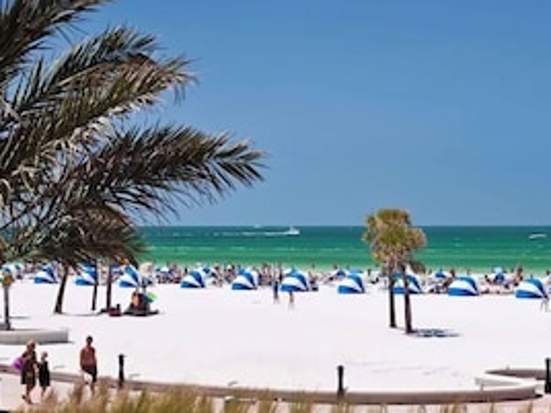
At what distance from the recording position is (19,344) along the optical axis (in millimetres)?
46105

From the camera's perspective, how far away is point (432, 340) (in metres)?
48.2

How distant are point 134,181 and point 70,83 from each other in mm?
1071

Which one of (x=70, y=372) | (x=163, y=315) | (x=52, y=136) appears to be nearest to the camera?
(x=52, y=136)

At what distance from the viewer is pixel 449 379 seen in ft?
117

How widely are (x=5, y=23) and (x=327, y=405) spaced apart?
19513mm

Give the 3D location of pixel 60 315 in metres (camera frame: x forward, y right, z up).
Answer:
(61.15, -10.55, -5.39)

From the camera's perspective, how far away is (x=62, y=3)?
35.8 feet

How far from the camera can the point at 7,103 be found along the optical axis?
10762mm

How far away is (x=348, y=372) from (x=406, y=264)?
46.3 feet

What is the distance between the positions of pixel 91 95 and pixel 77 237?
6.55 ft

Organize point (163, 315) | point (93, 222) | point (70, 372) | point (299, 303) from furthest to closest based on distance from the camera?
point (299, 303) > point (163, 315) > point (70, 372) > point (93, 222)

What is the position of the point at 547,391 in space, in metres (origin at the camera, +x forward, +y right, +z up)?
(31.91, 7.31, -4.98)

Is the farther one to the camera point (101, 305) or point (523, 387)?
point (101, 305)

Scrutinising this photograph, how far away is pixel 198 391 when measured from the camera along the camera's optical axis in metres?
30.3

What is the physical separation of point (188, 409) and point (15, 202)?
1235cm

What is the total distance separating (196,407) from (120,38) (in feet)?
43.0

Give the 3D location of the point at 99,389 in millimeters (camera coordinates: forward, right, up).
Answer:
(25552, -3615, -3794)

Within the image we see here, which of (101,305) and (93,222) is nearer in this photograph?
(93,222)

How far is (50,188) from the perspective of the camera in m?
11.4

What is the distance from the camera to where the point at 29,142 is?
10.6 meters

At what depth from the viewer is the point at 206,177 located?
1142cm

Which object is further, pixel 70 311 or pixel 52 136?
pixel 70 311
